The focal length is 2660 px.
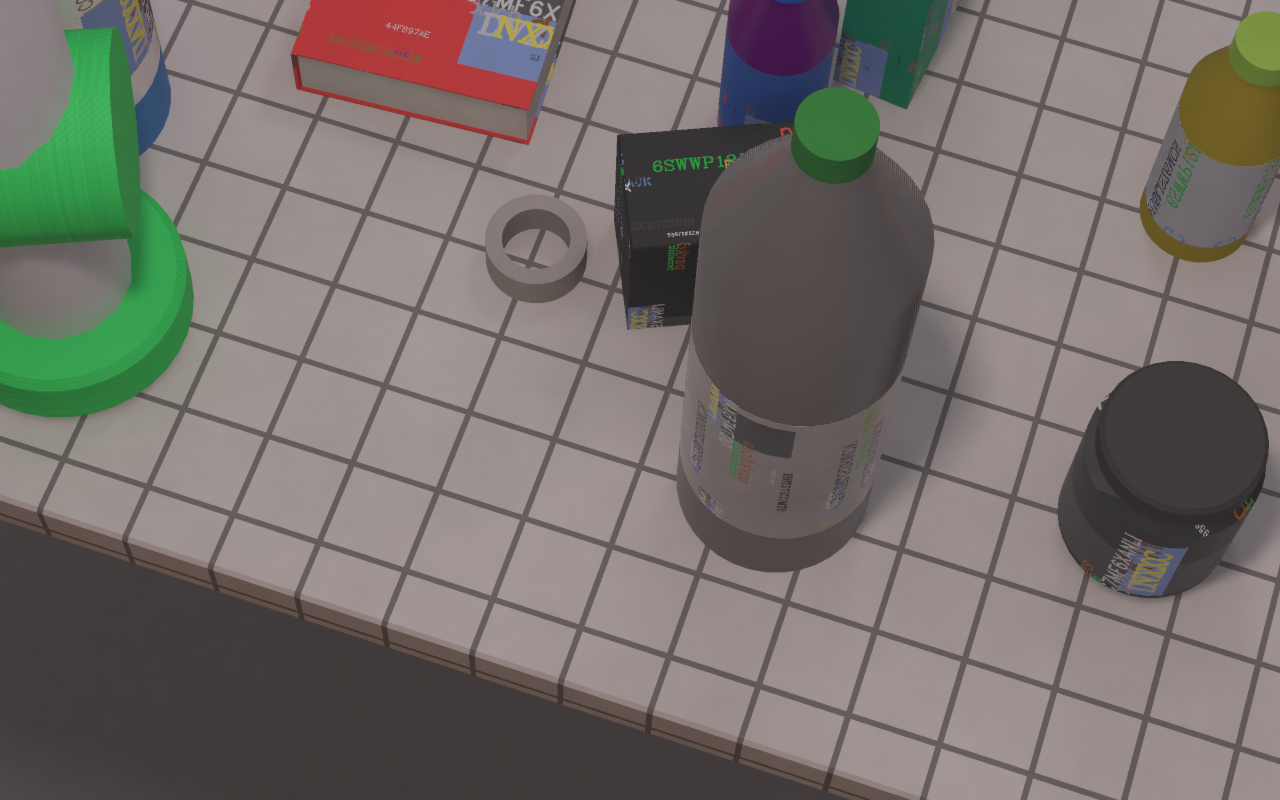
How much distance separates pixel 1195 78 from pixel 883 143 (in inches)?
6.69

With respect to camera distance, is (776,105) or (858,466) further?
(776,105)

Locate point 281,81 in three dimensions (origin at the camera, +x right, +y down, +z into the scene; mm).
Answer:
(-174, -155, 1296)

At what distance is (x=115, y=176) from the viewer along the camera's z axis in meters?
1.069

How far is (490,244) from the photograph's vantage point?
4.063ft

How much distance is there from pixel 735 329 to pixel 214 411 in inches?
12.49

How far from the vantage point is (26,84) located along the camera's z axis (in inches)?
40.37

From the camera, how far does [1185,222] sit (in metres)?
1.239

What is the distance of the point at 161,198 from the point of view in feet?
4.153

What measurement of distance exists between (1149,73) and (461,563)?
0.423 meters

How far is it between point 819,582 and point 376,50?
33.1 centimetres

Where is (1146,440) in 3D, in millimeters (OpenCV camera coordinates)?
(213, 17, 1120)

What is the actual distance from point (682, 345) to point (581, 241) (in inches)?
2.66

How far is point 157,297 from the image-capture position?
1204 millimetres

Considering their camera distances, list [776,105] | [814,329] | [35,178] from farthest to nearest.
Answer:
1. [776,105]
2. [35,178]
3. [814,329]

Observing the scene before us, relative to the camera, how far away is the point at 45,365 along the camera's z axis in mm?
1187

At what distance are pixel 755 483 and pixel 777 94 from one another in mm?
209

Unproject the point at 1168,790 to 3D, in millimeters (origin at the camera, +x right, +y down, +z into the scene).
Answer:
(229, 169, 1153)

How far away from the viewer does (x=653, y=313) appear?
4.033 ft

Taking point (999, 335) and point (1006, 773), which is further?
point (999, 335)

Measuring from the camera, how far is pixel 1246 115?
1.162 m

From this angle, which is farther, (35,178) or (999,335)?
(999,335)

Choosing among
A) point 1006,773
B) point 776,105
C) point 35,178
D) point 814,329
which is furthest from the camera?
point 776,105
